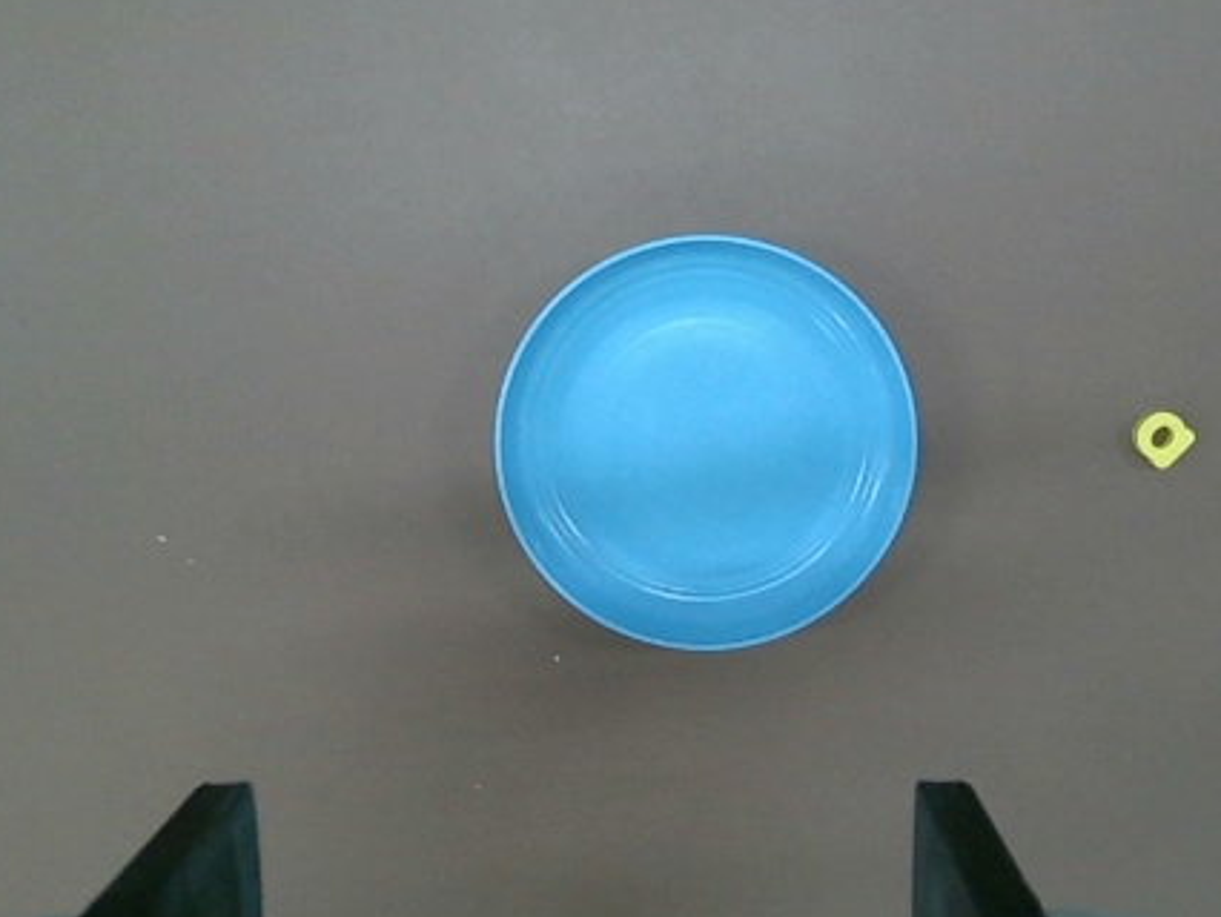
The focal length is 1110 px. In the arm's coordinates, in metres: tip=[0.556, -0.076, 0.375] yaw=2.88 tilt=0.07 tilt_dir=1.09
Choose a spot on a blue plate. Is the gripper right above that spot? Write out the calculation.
Blue plate: pixel (706, 442)
Going straight down, the gripper lands at: (650, 396)
Error right in the picture ≈ 0.027 m
Error up in the picture ≈ -0.023 m
Picture right, in the arm's axes = (cos(yaw), sin(yaw)) = (cos(2.88), sin(2.88)) = (-0.966, 0.259)
Picture up, in the arm's axes = (-sin(yaw), cos(yaw)) = (-0.259, -0.966)
Move = error right × picture right + error up × picture up = 0.027 × (-0.966, 0.259) + (-0.023) × (-0.259, -0.966) = (-0.020, 0.029) m
Target = tip + move = (0.556, -0.076) + (-0.020, 0.029) = (0.536, -0.047) m
Distance to move = √((-0.020)² + 0.029²) = 0.035 m
Lined up (within 0.02 m)? 0.035 ≥ 0.02, so no
